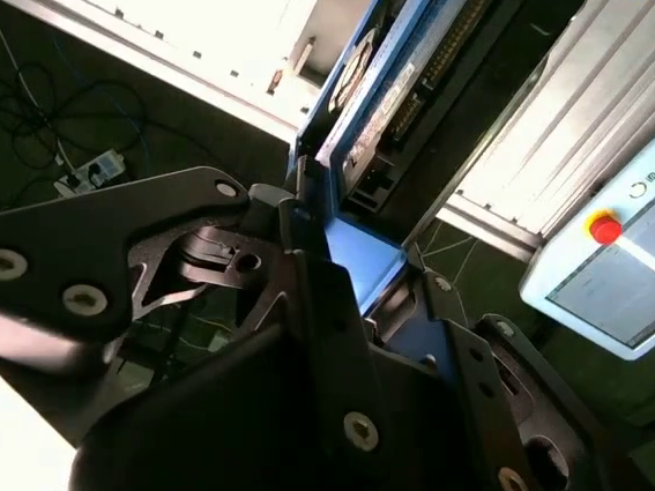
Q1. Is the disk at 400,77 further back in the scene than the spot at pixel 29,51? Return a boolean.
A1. false

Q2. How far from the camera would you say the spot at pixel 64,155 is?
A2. 135.5 centimetres

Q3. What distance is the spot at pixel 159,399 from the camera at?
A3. 6.3 centimetres

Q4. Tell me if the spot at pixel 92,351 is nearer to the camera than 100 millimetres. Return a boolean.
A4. true

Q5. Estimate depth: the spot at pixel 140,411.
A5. 6.1 centimetres

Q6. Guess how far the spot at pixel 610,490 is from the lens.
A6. 8.7 centimetres

